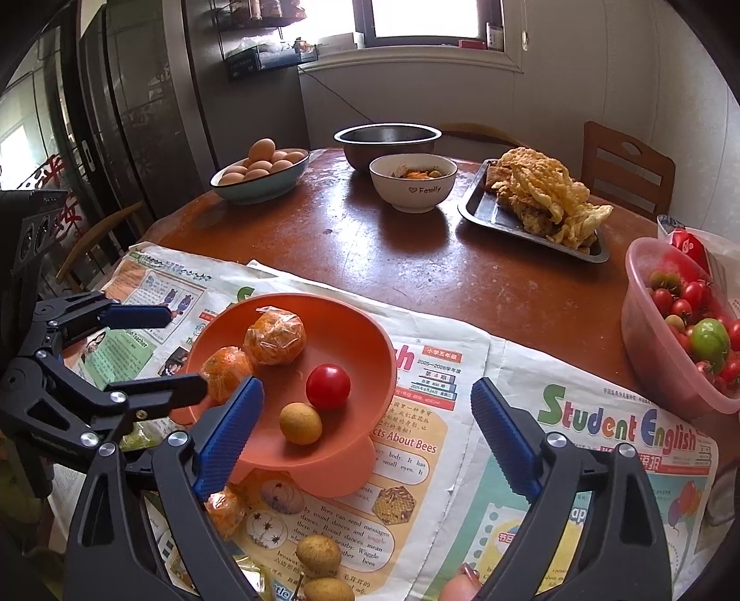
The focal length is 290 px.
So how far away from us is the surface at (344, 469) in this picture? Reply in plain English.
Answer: Estimated at 13.0 cm.
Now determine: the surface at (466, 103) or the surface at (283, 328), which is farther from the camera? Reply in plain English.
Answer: That would be the surface at (466, 103).
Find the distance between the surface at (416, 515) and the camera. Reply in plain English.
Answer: Estimated at 12.8 cm.
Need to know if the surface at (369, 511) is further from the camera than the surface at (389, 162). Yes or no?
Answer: no
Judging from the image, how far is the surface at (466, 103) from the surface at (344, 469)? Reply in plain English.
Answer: Straight line: 118.1 cm.
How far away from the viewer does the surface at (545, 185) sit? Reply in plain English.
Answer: Close to 27.4 cm.
